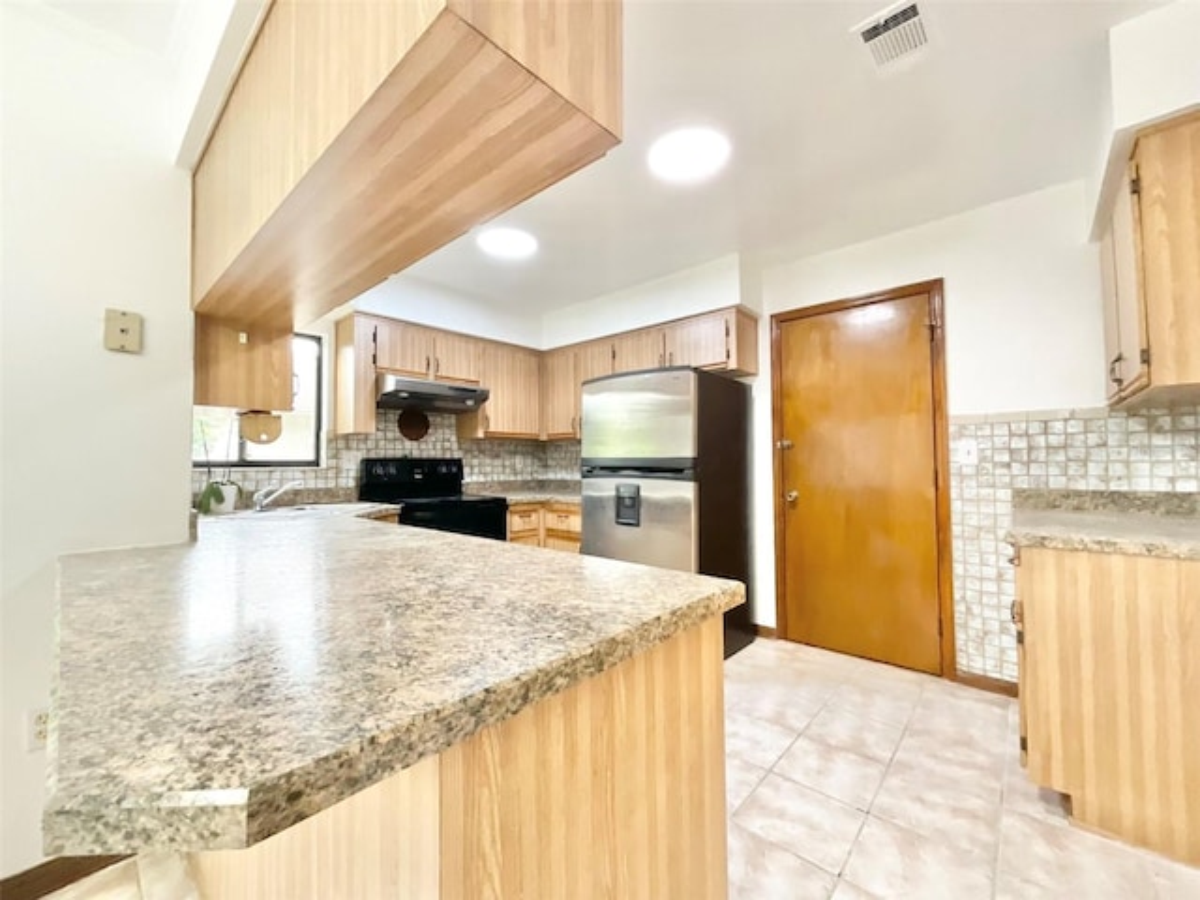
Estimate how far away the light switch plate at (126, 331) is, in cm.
127.9
